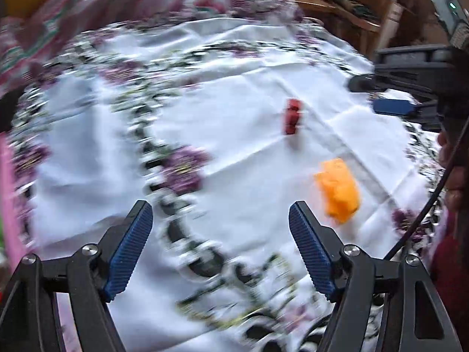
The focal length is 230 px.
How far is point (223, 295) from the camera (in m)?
0.146
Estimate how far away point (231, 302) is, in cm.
14.2
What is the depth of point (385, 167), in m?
0.254
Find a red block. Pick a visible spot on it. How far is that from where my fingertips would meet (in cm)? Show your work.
Where the fingertips would meet: pixel (220, 201), depth ≈ 13.1 cm
Red block: pixel (293, 117), depth ≈ 26.2 cm
Forward = object depth − fingertip depth = 26.2 − 13.1 = 13.1 cm
Right of the fingertips ≈ 8.7 cm
Down from the fingertips ≈ -6.4 cm
Straight-line distance = √(forward² + right² + down²) = √(13.1² + 8.7² + (-6.4)²) = 17.0 cm
